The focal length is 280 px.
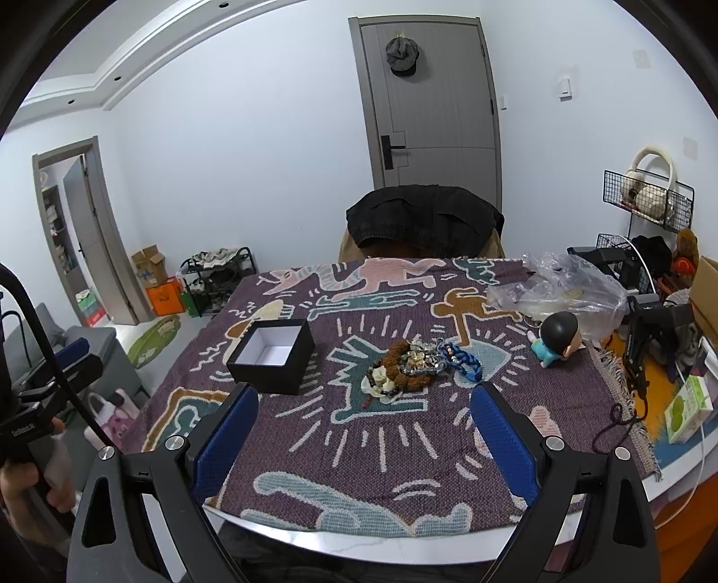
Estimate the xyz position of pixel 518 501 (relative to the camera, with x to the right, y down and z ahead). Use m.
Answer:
(0.162, 0.201, 0.202)

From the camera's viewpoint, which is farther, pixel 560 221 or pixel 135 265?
pixel 135 265

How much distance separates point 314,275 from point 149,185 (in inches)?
88.40

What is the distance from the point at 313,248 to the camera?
2.005 metres

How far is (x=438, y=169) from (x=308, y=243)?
106.6cm

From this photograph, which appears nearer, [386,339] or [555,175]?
[386,339]

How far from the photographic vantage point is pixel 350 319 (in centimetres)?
53.5

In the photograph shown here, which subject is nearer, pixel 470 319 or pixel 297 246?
pixel 470 319

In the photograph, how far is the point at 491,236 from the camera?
29.73 inches

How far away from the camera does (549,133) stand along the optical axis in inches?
33.69

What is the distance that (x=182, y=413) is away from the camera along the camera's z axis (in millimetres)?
360

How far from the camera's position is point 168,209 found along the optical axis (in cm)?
184.2

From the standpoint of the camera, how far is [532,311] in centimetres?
39.0

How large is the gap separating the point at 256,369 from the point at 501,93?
1932mm

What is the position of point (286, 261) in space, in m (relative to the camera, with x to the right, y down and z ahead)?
(-0.599, -0.371, 2.076)

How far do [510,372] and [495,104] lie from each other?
1834mm

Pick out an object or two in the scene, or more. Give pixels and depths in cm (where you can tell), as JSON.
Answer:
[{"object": "black box", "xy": [273, 354], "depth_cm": 46.5}, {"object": "green carton", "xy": [687, 411]}, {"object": "side doorway", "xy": [79, 233]}, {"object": "patterned cloth", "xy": [368, 449], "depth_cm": 29.8}]

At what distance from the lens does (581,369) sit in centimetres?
32.4
